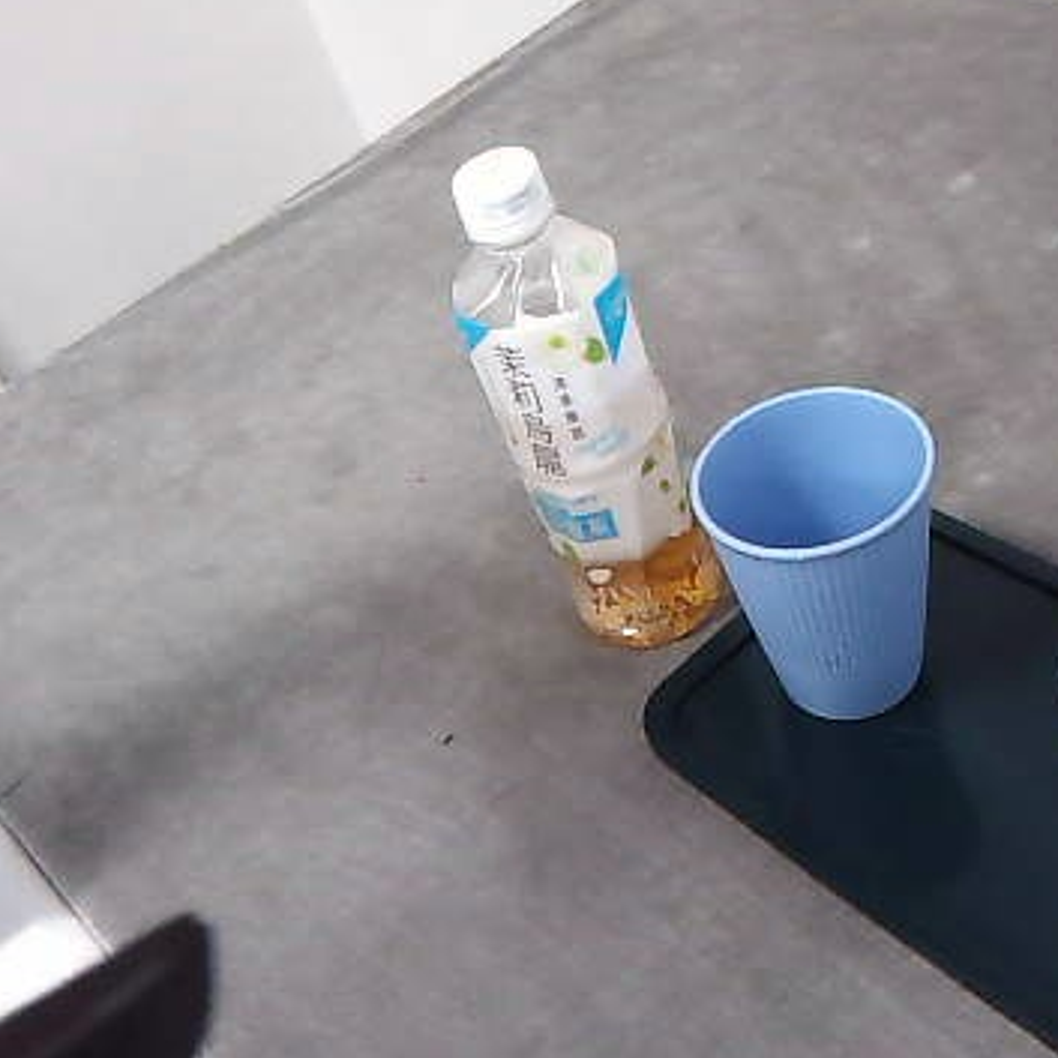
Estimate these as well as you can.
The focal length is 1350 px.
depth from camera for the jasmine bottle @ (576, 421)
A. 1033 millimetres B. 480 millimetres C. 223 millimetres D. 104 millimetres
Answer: B
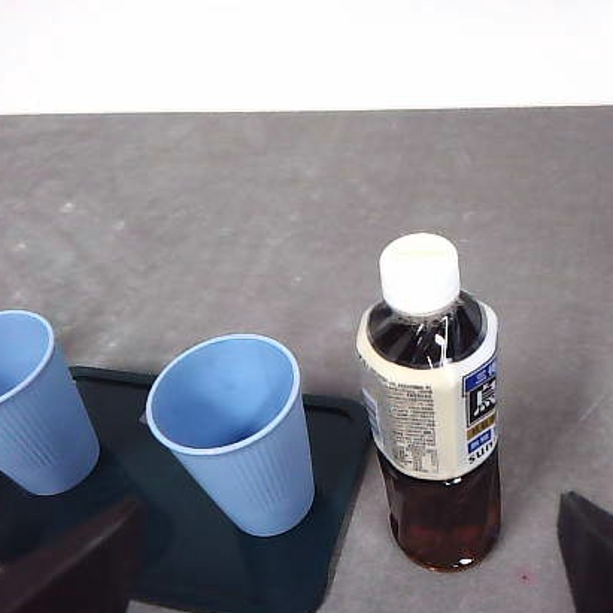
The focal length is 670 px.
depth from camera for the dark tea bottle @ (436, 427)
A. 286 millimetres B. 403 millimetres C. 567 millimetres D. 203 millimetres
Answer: A
